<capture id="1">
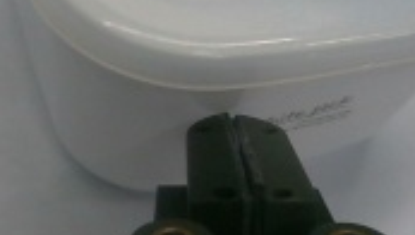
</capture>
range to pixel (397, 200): 157 millimetres
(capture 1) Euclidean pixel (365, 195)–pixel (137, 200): 68 millimetres
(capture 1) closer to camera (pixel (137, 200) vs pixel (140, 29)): pixel (140, 29)
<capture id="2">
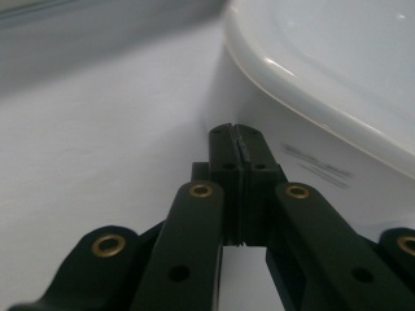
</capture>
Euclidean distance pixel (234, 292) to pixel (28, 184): 88 millimetres
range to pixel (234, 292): 108 millimetres
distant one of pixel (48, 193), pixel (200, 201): pixel (48, 193)
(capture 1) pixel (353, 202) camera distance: 152 millimetres
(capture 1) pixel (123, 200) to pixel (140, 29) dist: 62 millimetres
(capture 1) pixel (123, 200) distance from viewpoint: 135 millimetres
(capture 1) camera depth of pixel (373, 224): 150 millimetres
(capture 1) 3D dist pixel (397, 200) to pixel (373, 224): 13 millimetres
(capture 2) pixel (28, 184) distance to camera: 108 millimetres
